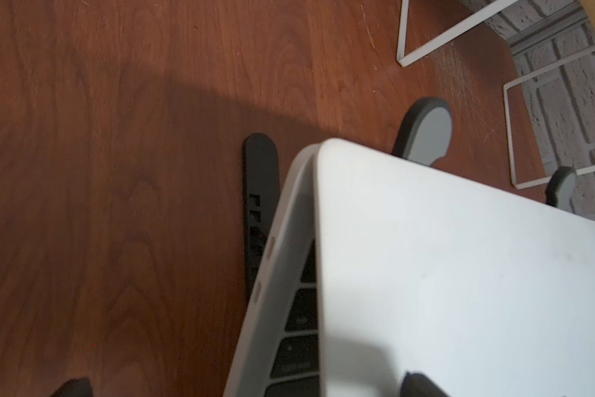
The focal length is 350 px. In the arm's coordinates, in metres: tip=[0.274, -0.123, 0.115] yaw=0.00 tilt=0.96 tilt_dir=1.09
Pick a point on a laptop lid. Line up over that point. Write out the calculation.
Laptop lid: pixel (455, 291)
Spot straight below the gripper: (135, 360)
Gap right in the picture ≈ 0.075 m
Gap up in the picture ≈ 0.025 m
Picture right, in the arm's axes = (cos(yaw), sin(yaw)) = (cos(0.00), sin(0.00)) = (1.000, 0.000)
Picture up, in the arm's axes = (-sin(yaw), cos(yaw)) = (0.000, 1.000)
Move = gap right × picture right + gap up × picture up = 0.075 × (1.000, 0.000) + 0.025 × (0.000, 1.000) = (0.075, 0.025) m
New position = tip + move = (0.274, -0.123) + (0.075, 0.025) = (0.349, -0.098) m
Distance to move = √(0.075² + 0.025²) = 0.079 m
Lined up already (within 0.02 m)? 0.079 ≥ 0.02, so no
